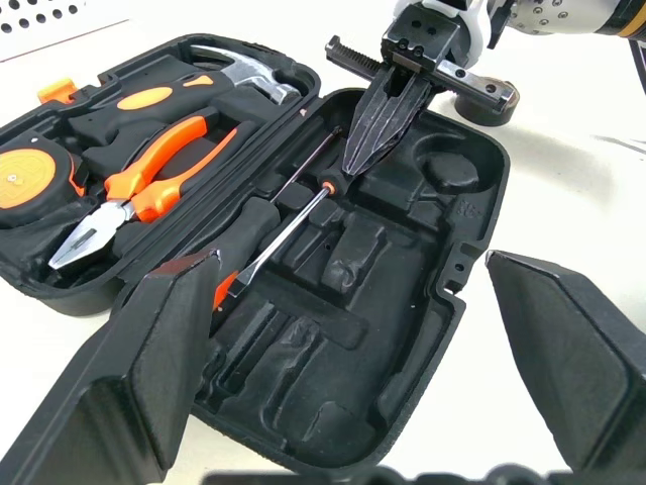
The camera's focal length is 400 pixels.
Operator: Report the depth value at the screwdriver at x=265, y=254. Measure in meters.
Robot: Approx. 0.210 m.
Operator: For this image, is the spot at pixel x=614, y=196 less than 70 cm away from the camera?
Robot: Yes.
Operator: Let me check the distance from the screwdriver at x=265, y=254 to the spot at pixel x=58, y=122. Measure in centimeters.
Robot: Approx. 17.1 cm.
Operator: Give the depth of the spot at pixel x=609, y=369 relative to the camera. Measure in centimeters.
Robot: Approx. 6.1 cm.
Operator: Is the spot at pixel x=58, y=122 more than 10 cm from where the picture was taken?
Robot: Yes.
